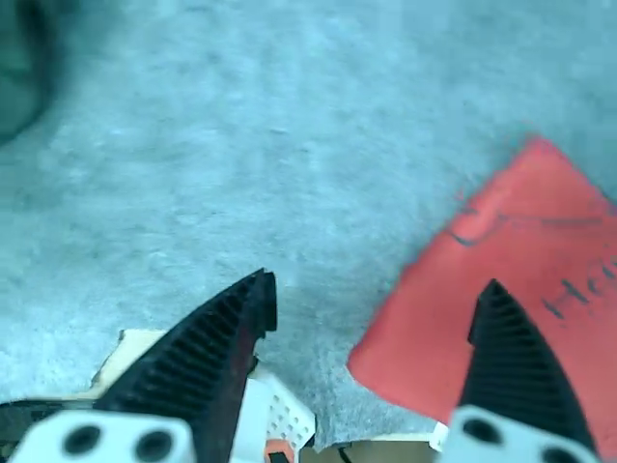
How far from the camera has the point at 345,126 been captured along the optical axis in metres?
0.187

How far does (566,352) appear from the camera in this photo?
0.733 feet

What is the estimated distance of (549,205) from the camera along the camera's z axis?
19.4 cm

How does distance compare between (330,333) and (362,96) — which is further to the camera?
(330,333)

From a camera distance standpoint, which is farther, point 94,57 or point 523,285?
point 523,285

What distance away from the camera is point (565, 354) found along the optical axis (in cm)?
22.4

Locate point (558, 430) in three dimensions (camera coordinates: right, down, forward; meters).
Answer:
(0.044, 0.035, 0.078)

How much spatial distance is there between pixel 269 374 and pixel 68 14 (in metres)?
0.206

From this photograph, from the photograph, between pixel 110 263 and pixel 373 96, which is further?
pixel 110 263

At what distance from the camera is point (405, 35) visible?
16.7 centimetres

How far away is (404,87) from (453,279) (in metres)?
0.094

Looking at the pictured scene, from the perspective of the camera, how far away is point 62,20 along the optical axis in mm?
173

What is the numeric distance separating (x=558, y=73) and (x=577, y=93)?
0.47 inches

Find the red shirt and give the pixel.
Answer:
(502, 281)

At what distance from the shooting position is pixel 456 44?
0.549 feet

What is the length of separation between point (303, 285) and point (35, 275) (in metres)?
0.147

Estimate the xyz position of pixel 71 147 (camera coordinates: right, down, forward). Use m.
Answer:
(-0.109, -0.039, 0.201)

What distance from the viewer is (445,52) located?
169 mm
